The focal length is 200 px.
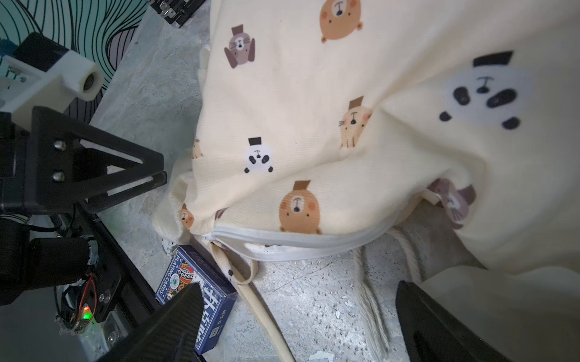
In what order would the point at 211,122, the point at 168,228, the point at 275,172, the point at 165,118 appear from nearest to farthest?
the point at 275,172
the point at 211,122
the point at 168,228
the point at 165,118

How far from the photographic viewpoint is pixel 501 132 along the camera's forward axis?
0.085m

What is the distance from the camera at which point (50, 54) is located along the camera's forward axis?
0.166 m

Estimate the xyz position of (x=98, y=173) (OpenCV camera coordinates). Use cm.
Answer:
(-16.7, -0.5, 17.6)

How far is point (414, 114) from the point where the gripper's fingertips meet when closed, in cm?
10.2

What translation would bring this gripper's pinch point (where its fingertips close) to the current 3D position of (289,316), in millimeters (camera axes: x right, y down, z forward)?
(-1, 70, 97)

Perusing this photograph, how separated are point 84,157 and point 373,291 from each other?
257 mm

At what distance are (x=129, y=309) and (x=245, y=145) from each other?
0.288 meters

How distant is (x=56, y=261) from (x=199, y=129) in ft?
0.967

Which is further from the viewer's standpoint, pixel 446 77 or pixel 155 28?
pixel 155 28

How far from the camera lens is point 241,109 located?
174 mm

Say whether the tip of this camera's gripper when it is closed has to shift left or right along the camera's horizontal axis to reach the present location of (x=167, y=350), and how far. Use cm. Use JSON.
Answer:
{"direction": "left", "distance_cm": 4.7}

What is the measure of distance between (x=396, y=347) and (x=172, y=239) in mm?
267

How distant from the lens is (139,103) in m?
0.380

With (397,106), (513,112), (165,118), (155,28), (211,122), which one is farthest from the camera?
(155,28)

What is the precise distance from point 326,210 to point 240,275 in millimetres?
159

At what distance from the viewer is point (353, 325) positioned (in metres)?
0.169

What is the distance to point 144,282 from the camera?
27.8cm

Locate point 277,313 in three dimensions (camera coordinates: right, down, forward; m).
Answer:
(-0.013, 0.121, 0.197)

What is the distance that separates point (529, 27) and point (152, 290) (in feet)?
1.302

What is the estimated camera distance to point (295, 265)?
7.90 inches

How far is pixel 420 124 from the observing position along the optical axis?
10.1 centimetres

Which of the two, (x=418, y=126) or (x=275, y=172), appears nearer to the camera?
(x=418, y=126)

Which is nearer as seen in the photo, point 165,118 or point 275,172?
point 275,172

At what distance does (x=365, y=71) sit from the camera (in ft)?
0.409

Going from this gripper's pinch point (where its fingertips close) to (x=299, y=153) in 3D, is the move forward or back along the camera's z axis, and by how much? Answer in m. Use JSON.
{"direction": "forward", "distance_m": 0.058}

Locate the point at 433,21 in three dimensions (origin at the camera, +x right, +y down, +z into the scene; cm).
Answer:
(7.3, -7.5, 10.3)
